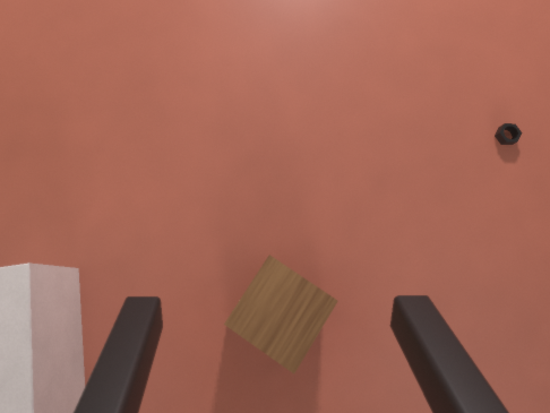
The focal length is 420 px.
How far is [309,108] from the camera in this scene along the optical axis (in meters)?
0.218

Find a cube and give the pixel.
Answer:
(281, 313)

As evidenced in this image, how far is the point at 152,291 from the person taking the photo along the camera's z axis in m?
0.196

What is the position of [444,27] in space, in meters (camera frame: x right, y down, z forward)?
(0.091, -0.097, 0.231)

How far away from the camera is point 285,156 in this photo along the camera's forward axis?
0.212 metres

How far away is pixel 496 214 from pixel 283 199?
4.08 inches

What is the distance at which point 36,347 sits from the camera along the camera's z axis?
0.148m

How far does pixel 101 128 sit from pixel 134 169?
0.028 m

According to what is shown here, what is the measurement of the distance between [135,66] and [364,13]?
0.128m

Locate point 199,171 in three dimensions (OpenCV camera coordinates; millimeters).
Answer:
(-38, -18, 208)

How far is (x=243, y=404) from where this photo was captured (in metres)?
0.190

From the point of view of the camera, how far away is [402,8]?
232mm

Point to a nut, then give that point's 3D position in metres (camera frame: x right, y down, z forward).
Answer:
[514,134], at (0.120, -0.037, 0.220)

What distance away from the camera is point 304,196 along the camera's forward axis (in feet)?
0.686

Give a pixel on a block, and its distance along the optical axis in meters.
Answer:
(0,362), 0.143 meters

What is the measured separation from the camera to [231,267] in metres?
0.200

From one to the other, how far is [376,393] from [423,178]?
103 mm
